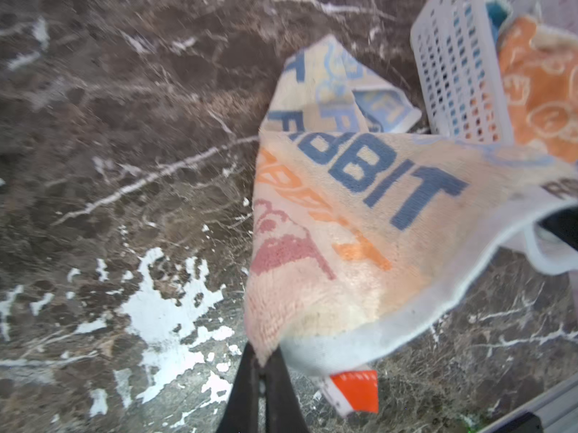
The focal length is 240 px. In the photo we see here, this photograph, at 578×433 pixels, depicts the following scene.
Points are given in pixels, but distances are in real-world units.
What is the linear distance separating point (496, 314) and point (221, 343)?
40.2cm

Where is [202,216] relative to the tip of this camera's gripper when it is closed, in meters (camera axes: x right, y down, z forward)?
(-0.082, -0.051, 0.160)

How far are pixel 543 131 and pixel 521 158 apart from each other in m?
0.301

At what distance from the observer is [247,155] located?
275mm

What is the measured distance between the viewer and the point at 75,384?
205 mm

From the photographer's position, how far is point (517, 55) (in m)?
0.354

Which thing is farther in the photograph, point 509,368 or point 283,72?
point 509,368

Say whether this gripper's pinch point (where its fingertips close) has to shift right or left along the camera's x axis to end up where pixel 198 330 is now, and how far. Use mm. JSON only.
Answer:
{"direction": "left", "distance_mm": 83}

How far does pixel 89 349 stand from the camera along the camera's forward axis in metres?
0.210

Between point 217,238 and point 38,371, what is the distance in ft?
0.641

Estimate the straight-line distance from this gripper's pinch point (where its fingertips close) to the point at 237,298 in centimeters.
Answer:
17.8

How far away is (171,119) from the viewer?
0.247 metres

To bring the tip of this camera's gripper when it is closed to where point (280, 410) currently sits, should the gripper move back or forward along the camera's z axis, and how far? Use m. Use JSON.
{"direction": "back", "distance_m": 0.031}

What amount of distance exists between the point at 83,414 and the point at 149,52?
0.343 meters

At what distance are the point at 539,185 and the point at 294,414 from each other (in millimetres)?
142

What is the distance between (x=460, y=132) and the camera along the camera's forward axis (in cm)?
31.4

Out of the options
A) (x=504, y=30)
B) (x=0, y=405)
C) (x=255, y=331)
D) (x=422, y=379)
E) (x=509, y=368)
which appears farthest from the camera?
(x=509, y=368)

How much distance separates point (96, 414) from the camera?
8.26 inches

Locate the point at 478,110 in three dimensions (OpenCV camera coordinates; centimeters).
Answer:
(19.8, -10.5, 28.5)

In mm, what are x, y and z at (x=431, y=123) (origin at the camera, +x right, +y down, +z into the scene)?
(191, -118, 358)

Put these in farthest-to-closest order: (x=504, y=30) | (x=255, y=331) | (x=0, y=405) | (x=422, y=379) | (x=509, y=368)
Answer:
(x=509, y=368) → (x=504, y=30) → (x=422, y=379) → (x=0, y=405) → (x=255, y=331)

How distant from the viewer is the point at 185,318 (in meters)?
0.242

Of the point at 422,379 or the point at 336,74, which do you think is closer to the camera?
the point at 336,74

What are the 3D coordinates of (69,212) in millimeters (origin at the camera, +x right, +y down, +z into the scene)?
(-211, -3, 210)

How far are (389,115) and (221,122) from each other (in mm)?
214

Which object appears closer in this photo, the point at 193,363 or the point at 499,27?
the point at 193,363

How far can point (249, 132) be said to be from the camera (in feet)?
0.908
